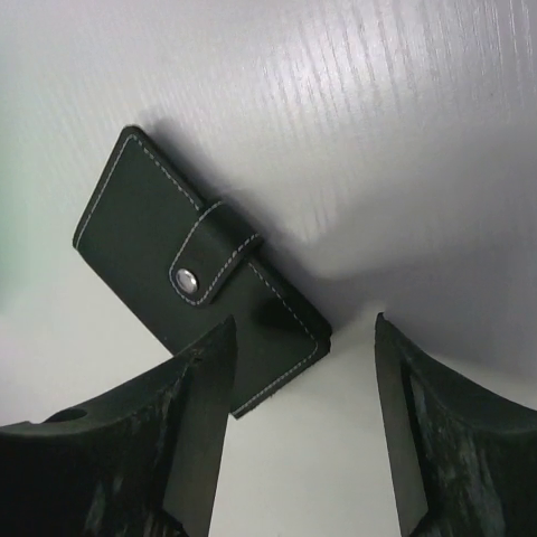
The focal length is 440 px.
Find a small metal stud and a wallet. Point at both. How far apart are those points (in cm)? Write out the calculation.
Small metal stud: at (187, 280), depth ≈ 15.7 cm
Wallet: at (175, 251), depth ≈ 15.6 cm
Difference in the image plane ≈ 1.1 cm
Depth difference = 15.7 - 15.6 = 0.1 cm
Distance = sqrt(difference in the image plane^2 + depth difference^2) = sqrt(1.1^2 + 0.1^2) = 1.1 cm
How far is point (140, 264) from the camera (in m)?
0.17
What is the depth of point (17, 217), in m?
0.23
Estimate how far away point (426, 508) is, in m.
0.08
